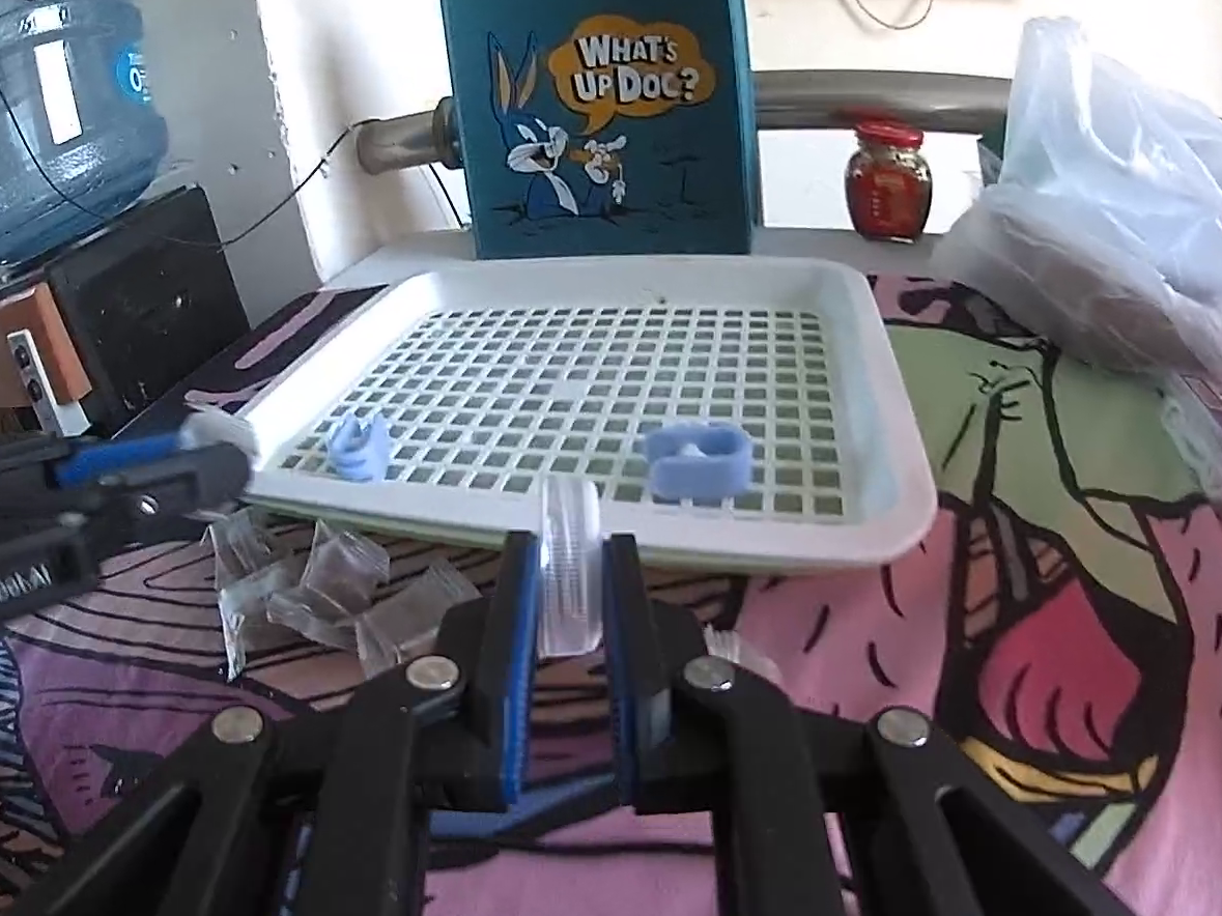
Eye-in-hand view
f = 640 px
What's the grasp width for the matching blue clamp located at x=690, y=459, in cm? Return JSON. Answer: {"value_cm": 3.9}
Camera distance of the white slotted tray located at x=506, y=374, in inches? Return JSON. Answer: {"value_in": 13.9}
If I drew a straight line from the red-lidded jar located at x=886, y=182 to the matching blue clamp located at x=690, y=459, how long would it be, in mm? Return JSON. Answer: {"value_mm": 392}
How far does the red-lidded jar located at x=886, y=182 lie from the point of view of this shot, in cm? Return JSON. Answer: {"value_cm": 48.0}
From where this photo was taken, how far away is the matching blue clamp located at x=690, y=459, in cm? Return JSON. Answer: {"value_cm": 23.3}
